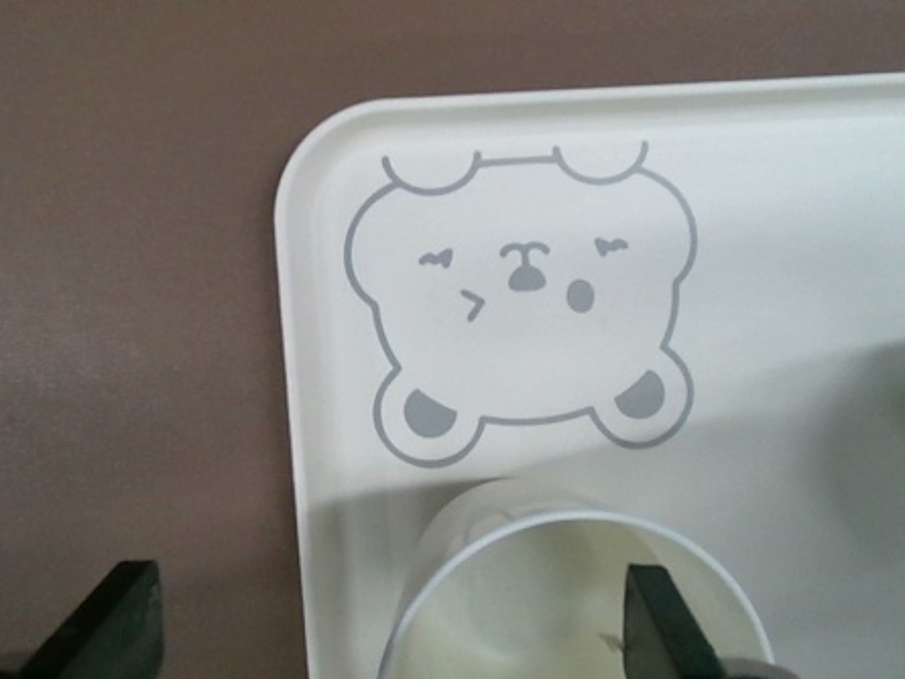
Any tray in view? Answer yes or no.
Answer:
yes
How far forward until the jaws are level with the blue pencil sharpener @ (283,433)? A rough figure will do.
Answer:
I can't answer that: there isn't a blue pencil sharpener in the photo.
